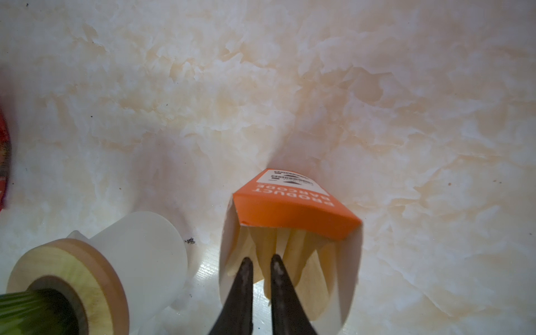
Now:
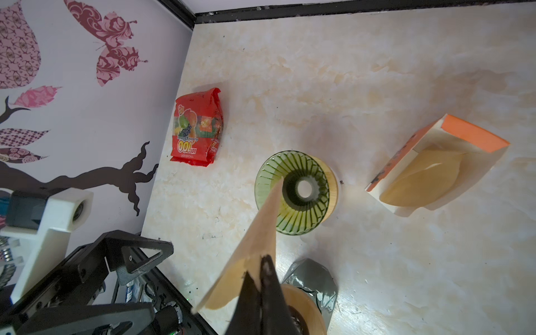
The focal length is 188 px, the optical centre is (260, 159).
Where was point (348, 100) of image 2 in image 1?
[191, 108]
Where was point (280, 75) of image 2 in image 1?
[90, 60]
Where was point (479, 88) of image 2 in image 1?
[352, 96]
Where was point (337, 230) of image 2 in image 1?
[191, 313]
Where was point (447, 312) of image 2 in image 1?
out of view
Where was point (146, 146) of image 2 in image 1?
out of view
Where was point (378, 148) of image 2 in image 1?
[236, 185]
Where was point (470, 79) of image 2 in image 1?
[342, 81]
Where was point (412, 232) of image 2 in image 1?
hidden
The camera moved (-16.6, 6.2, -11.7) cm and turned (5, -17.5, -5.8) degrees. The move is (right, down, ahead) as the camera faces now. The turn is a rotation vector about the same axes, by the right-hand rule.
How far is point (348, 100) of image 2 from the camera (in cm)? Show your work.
In image 1: (191, 108)
Lens distortion: small
With the camera's turn undone = (191, 108) rotated by (-5, 17.5, 5.8) degrees = (256, 124)
Disparity in x = 256 − 348 = -92 px
Pixels from centre = 256 − 260 = -4 px
Depth = (focal length × move right − pixels from centre × move ahead) ÷ disparity = (188 × (-16.6) − (-4) × (-11.7)) ÷ (-92) = (-3120.8 − 46.8) ÷ (-92) = -3167.6 ÷ (-92) = 34.4 cm
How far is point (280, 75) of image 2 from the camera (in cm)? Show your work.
In image 1: (90, 60)
Lens distortion: small, but non-square pixels can throw off triangulation
Depth ≈ 42.0 cm
